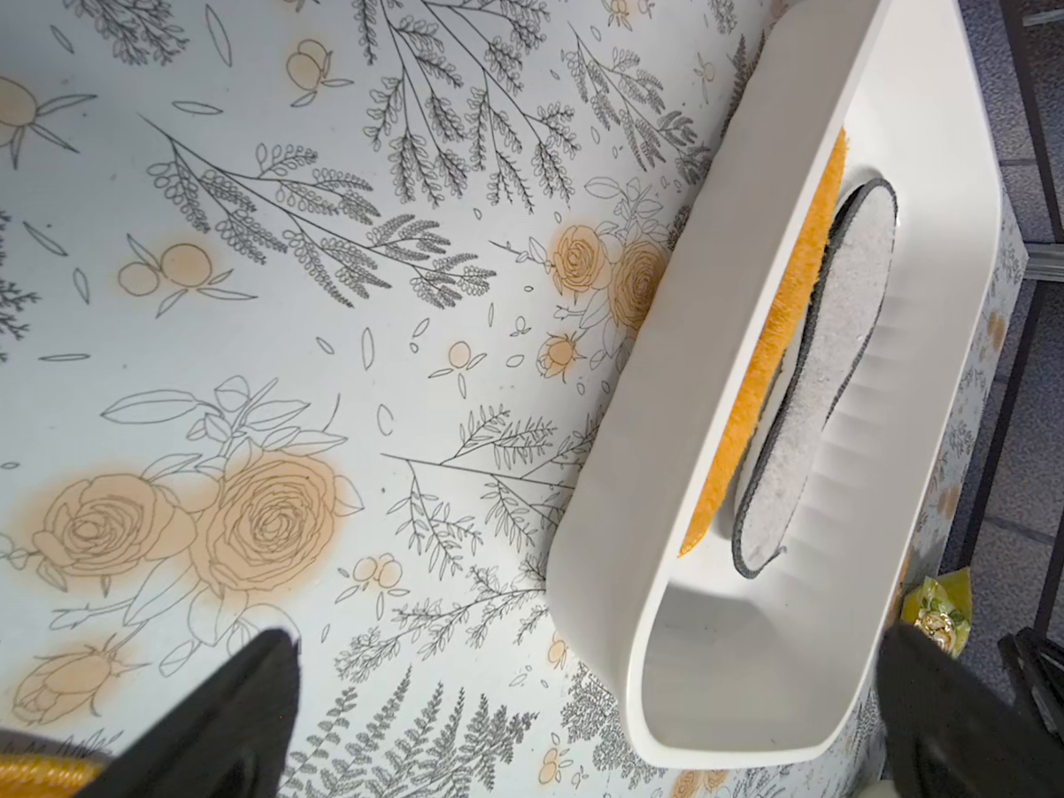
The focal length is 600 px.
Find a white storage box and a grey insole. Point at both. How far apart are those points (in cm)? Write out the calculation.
White storage box: pixel (733, 662), depth: about 34.4 cm
Grey insole: pixel (845, 305), depth: about 37.7 cm
Offset in the image plane: about 20.9 cm
Depth offset = 37.7 - 34.4 = 3.3 cm
Total distance = sqrt(offset in the image plane^2 + depth offset^2) = sqrt(20.9^2 + 3.3^2) = 21.2 cm
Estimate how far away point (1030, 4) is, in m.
0.49
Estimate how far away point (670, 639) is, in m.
0.32
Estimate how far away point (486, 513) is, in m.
0.24
